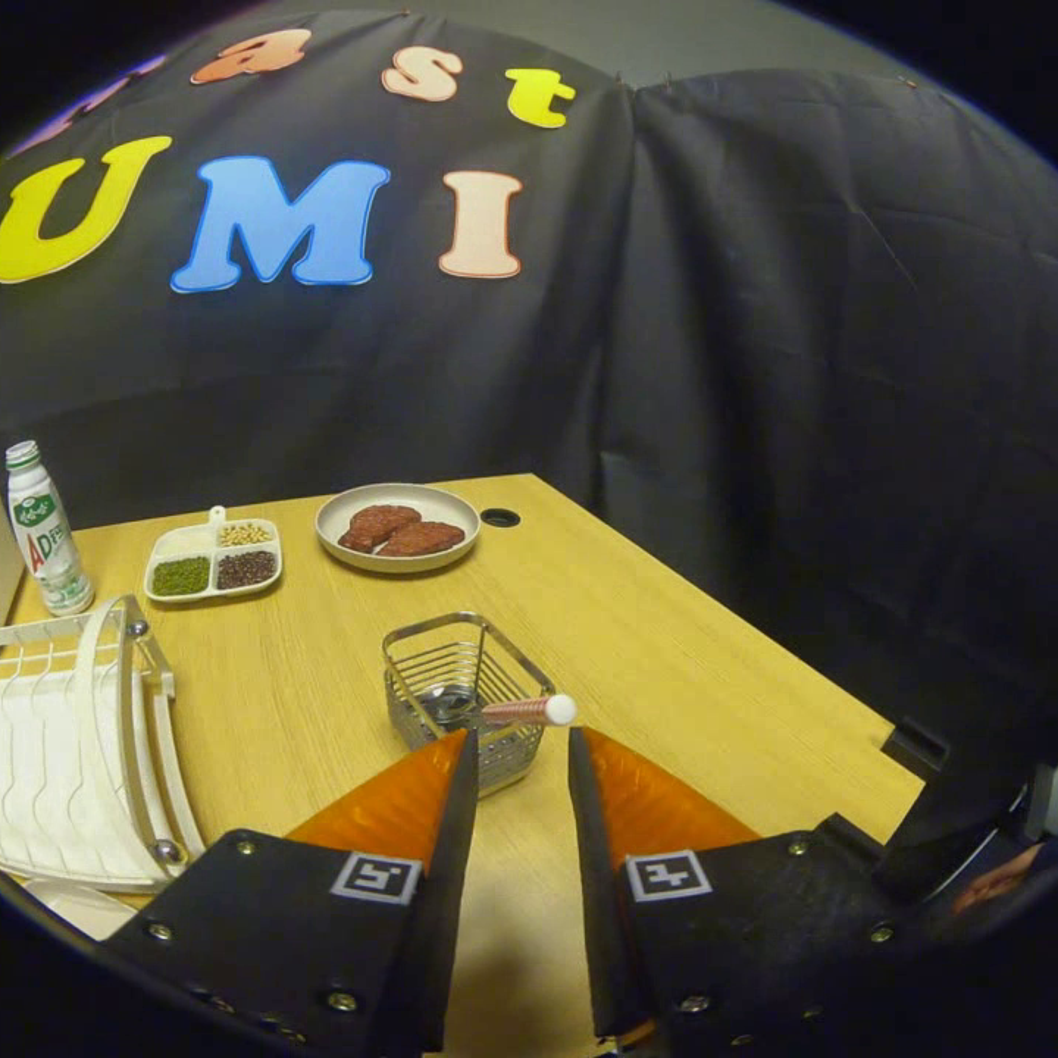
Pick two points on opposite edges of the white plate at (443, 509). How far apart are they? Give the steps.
Physical size ≈ 20.6 cm
Edges: (316, 528), (479, 528)
Size in pixels = 479 - 316 = 163 px
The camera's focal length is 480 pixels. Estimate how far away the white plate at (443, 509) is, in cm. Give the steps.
Distance from the camera = focal length · physical size / size in pixels = 480 · 20.6 / 163 = 60.7 cm
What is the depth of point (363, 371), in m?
0.751
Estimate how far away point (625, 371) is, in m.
0.945
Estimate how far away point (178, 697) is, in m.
0.294
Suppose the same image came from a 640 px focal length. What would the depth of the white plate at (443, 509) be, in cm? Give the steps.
Distance from the camera = focal length · physical size / size in pixels = 640 · 20.6 / 163 = 80.9 cm
